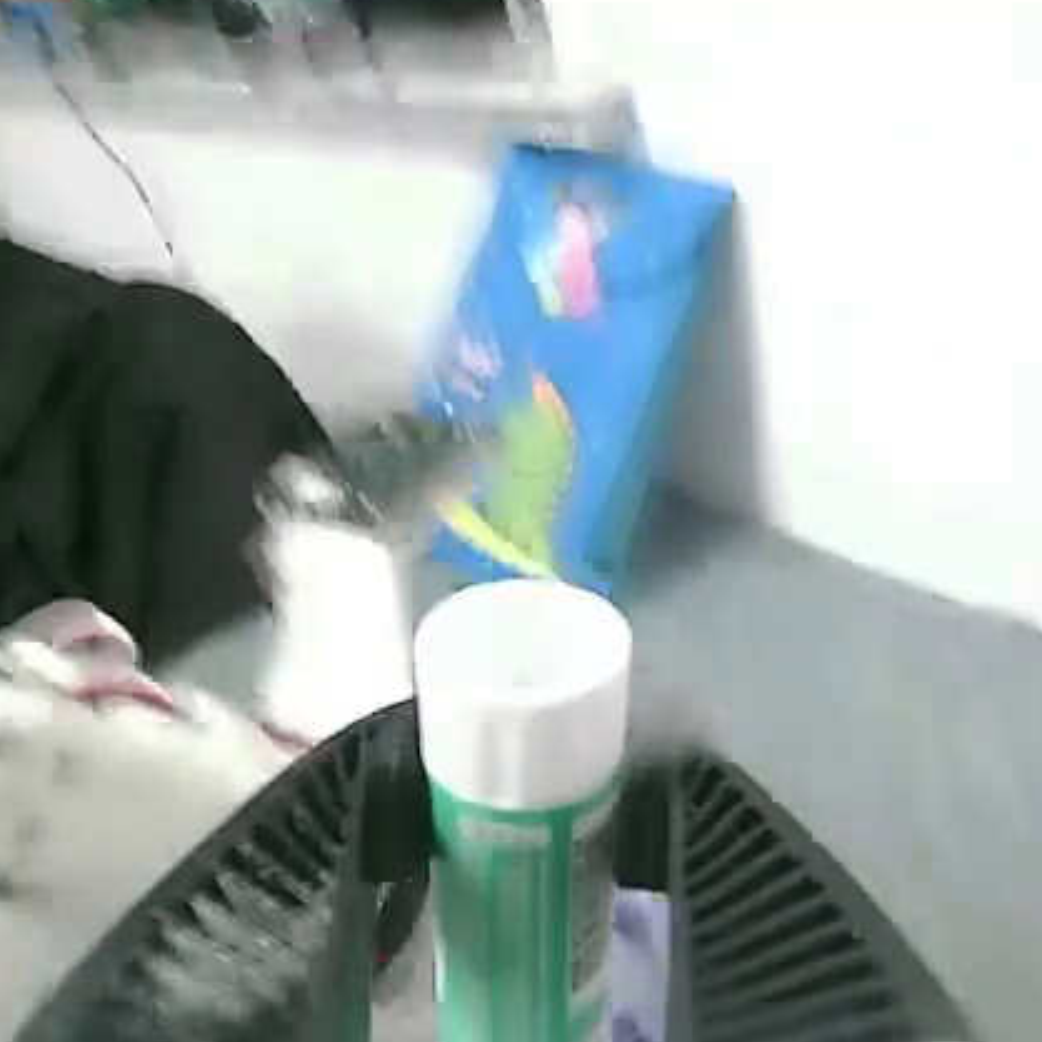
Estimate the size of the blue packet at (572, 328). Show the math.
Physical size ≈ 23.7 cm
Endpoints: (503, 533), (629, 162)
Size in the image = √((629 - 503)² + (533 - 162)²) = 392 px
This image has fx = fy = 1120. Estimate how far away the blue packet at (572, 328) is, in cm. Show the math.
Distance = focal length × physical size / size in the image = 1120 × 23.7 / 392 = 67.7 cm
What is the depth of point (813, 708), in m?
0.573
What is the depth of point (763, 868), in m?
0.102
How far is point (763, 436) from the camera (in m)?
0.705
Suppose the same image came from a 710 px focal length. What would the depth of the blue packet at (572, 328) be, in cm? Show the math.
Distance = focal length × physical size / size in the image = 710 × 23.7 / 392 = 42.9 cm
